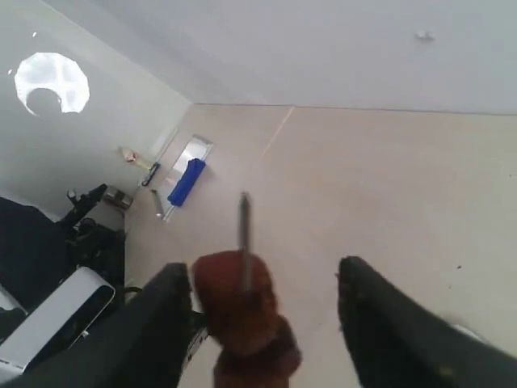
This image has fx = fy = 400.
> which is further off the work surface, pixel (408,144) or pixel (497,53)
Pixel (497,53) is higher.
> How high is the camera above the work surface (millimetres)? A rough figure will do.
The camera is at 311 mm.
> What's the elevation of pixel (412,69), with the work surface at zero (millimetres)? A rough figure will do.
Its height is 78 mm.
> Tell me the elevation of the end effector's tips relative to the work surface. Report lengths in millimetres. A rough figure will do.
The drop is 248 mm.
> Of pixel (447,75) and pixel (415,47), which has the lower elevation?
It's pixel (447,75).
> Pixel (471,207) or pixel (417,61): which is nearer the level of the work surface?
It's pixel (471,207).
